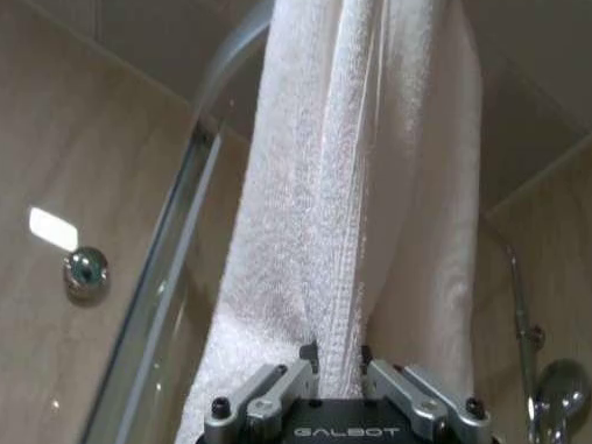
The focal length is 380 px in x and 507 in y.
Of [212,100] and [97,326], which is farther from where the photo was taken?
[97,326]

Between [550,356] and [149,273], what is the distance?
819 mm

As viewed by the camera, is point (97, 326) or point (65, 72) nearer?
point (97, 326)

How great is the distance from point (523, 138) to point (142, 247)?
94.1 centimetres

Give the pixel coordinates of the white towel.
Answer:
(358, 180)

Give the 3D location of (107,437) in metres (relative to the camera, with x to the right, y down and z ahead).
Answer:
(-0.213, 0.184, 0.444)

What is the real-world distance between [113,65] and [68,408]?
0.66 metres

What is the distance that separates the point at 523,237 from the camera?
95.9 centimetres

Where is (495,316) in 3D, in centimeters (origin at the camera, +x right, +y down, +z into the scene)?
(52.4, 18.3, 95.7)

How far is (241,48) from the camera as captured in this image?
21.61 inches

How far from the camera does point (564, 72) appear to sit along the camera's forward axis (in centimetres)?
77.9

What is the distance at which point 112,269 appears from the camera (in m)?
0.88

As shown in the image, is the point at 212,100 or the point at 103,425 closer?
the point at 103,425

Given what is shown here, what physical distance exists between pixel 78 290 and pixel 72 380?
13.9 centimetres

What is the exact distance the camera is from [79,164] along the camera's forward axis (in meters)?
0.93

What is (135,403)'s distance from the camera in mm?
440

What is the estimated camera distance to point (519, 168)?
0.96 m

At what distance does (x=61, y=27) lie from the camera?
1028mm
